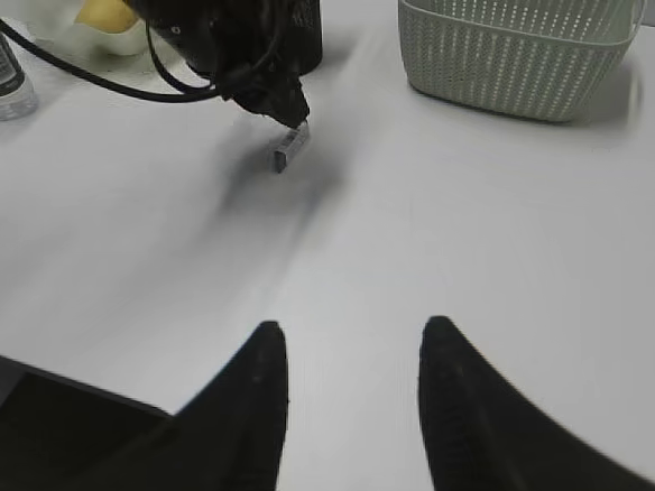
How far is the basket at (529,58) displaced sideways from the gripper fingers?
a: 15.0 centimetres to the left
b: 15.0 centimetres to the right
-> b
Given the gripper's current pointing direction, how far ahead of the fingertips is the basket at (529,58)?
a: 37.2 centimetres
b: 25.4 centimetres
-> a
